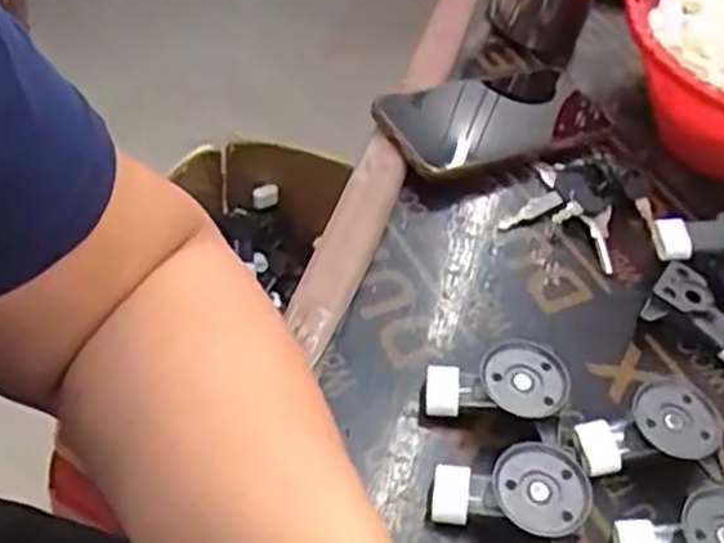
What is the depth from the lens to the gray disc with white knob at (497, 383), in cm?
41.7
